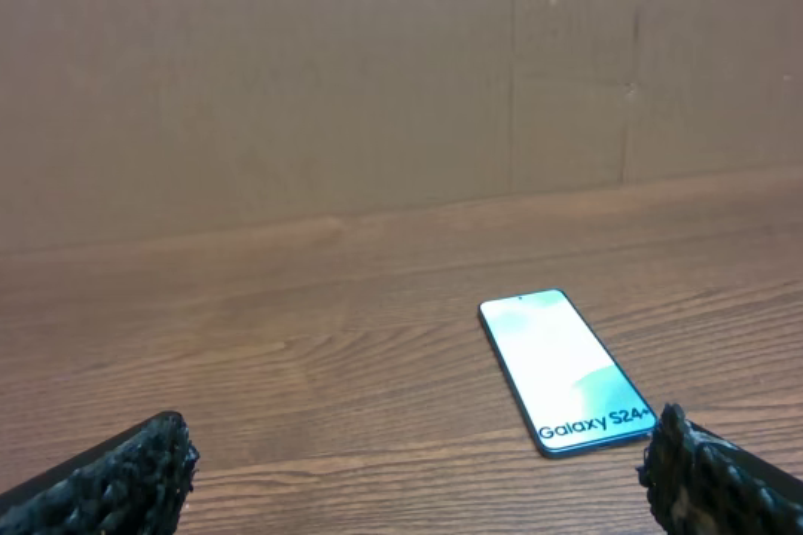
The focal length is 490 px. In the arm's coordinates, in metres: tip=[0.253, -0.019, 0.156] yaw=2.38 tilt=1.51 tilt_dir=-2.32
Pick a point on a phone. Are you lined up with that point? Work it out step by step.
Phone: pixel (586, 410)
Spot straight below the gripper: below the image
Error right in the image ≈ 0.088 m
Error up in the image ≈ 0.151 m
Image right, in the arm's axes = (cos(yaw), sin(yaw)) = (cos(2.38), sin(2.38)) = (-0.724, 0.690)
Image up, in the arm's axes = (-sin(yaw), cos(yaw)) = (-0.690, -0.724)
Move = error right × image right + error up × image up = 0.088 × (-0.724, 0.690) + 0.151 × (-0.690, -0.724) = (-0.168, -0.049) m
New position = tip + move = (0.253, -0.019) + (-0.168, -0.049) = (0.085, -0.068) m
Length of the move = √((-0.168)² + (-0.049)²) = 0.175 m
Lined up (within 0.02 m)? 0.175 ≥ 0.02, so no
